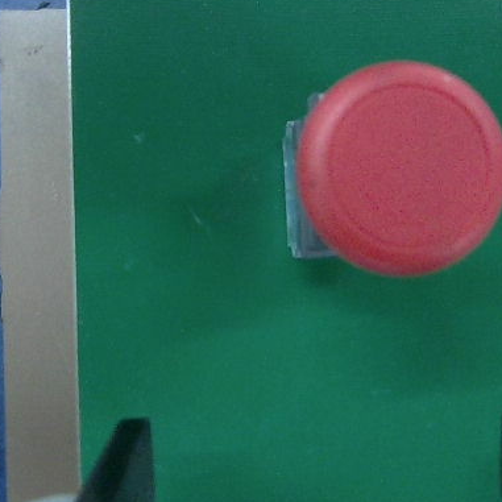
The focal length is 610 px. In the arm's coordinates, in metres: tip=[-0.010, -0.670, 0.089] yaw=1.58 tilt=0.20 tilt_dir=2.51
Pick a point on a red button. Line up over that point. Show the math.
Red button: at (402, 165)
Spot straight below the gripper: (311, 413)
Gap right in the image ~ 0.013 m
Gap up in the image ~ 0.066 m
Image right, in the arm's axes = (cos(yaw), sin(yaw)) = (cos(1.58), sin(1.58)) = (-0.009, 1.000)
Image up, in the arm's axes = (-sin(yaw), cos(yaw)) = (-1.000, -0.009)
Move = gap right * image right + gap up * image up = 0.013 * (-0.009, 1.000) + 0.066 * (-1.000, -0.009) = (-0.066, 0.012) m
New position = tip + move = (-0.010, -0.670) + (-0.066, 0.012) = (-0.076, -0.658) m
Length of the move = sqrt((-0.066)**2 + 0.012**2) = 0.067 m
Lined up already (within 0.02 m)? 0.067 >= 0.02, so no
